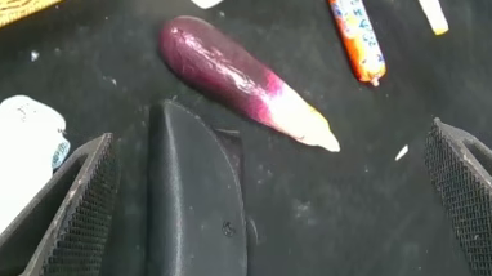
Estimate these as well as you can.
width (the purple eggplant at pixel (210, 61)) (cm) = 4.1
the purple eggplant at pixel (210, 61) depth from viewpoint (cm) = 30.8
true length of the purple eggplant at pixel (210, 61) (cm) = 17.4
